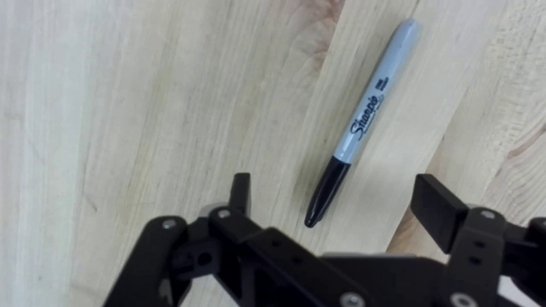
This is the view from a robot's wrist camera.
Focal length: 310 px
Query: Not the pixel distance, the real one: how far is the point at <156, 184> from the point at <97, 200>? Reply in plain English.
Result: About 1.8 inches, straight-line.
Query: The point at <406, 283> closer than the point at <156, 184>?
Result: yes
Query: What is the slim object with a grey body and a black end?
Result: A Sharpie marker
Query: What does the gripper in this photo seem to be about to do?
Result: Pick up a marker
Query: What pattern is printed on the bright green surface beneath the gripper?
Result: The surface isn't bright green; it's pale wood with a visible grain.
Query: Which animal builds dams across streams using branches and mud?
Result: The beaver
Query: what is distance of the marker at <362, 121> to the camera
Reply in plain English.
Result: 7.2 inches.
